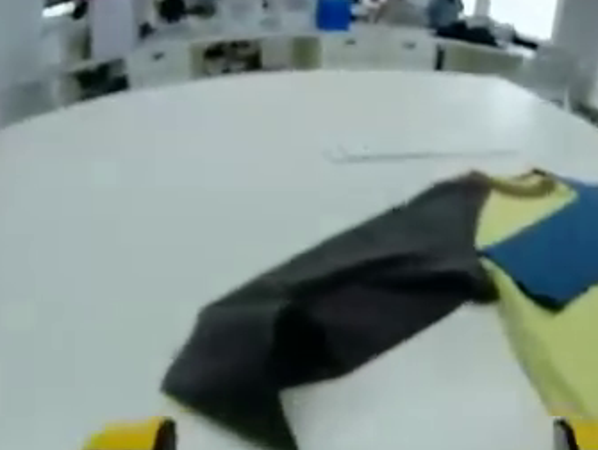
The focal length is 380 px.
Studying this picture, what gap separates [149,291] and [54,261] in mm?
131

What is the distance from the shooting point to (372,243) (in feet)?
1.028

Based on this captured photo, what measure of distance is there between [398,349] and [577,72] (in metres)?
2.818

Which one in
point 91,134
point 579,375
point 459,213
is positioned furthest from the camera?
point 91,134

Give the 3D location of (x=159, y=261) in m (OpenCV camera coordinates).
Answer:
(-0.120, 0.029, 0.310)

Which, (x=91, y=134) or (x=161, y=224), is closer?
(x=161, y=224)

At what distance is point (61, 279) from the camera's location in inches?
11.61

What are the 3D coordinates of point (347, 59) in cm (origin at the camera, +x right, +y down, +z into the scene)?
(26.1, -101.8, 216.7)

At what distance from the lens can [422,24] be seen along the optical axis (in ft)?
13.188

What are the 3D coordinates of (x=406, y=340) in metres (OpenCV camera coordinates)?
(0.068, 0.074, 0.231)

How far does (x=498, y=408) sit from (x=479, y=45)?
2.747 meters

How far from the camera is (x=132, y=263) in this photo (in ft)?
1.017

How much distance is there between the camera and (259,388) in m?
0.186

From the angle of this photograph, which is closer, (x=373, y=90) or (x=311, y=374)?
(x=311, y=374)

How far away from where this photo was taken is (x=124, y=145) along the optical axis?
1.819 feet

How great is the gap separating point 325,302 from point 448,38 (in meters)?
2.732

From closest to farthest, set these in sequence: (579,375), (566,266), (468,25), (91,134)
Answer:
(579,375) < (566,266) < (91,134) < (468,25)

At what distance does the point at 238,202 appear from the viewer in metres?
0.385

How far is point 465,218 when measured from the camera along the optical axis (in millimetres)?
345

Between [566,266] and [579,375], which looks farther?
[566,266]

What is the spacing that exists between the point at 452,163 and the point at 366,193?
154mm

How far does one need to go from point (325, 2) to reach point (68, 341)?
242.6cm

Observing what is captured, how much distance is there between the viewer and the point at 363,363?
219 millimetres
